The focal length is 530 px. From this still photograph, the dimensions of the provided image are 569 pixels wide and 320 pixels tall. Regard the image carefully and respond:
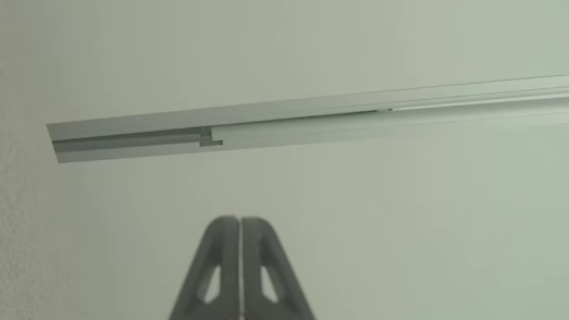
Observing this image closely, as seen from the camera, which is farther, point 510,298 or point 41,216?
point 510,298

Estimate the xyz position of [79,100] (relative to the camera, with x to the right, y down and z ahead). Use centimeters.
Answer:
(-29.0, -8.4, 74.4)

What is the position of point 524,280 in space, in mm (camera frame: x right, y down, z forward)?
(442, 223, 998)

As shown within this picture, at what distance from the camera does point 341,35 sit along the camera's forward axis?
746 mm

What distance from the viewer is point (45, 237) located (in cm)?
37.4

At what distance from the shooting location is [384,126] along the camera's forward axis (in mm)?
824

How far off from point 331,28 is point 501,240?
492 millimetres

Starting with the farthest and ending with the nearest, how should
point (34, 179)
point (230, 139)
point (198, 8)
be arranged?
point (230, 139) → point (198, 8) → point (34, 179)

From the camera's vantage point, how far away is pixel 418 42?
0.763 meters

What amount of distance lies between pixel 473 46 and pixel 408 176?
8.63 inches

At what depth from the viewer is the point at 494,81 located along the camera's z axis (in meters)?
0.804

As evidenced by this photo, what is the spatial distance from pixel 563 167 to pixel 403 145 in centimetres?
27.5

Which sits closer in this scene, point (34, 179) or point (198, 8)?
point (34, 179)

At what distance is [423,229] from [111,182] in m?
0.522

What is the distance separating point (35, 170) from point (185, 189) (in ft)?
1.498

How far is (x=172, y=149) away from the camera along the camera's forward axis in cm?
80.1

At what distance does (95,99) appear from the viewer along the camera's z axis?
74.6 cm

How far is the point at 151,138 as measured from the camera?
0.798 metres

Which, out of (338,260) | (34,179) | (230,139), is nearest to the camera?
(34,179)

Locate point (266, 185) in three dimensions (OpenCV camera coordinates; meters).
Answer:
(-0.030, 0.042, 0.845)

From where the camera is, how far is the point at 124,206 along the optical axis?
83.2 cm

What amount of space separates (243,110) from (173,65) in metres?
0.118

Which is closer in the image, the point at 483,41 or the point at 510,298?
the point at 483,41
